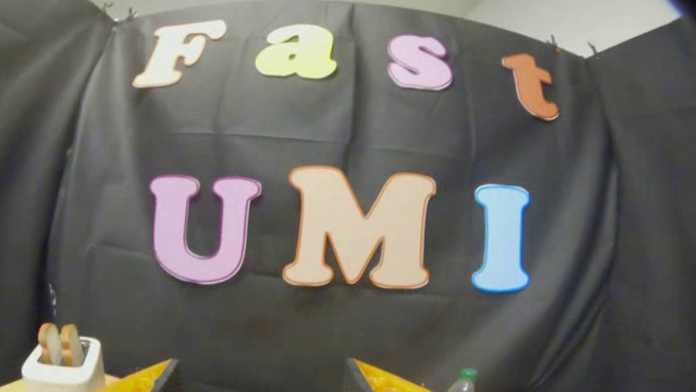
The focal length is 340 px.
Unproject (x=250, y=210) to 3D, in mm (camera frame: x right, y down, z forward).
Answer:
(-245, 39, 824)

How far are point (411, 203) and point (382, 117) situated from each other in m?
0.275

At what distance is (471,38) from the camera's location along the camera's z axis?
38.92 inches

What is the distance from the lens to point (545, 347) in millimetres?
746

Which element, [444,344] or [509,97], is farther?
[509,97]

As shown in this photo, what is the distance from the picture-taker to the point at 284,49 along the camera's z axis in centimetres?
94.7

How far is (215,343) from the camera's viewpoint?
0.741 metres

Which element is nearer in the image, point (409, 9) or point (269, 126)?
point (269, 126)

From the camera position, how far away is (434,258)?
82.7 centimetres

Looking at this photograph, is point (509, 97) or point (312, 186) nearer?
point (312, 186)

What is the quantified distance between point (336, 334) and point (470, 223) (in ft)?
1.551

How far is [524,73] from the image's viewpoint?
0.958m

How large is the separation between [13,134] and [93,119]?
283 millimetres

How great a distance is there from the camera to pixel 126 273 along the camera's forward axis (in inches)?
29.69

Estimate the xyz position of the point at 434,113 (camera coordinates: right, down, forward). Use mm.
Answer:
(251, -268, 914)

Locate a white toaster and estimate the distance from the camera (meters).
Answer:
[63, 372], 0.310 meters

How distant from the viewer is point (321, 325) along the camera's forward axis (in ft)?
2.541

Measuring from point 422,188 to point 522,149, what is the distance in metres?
0.359

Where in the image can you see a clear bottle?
[461,387]
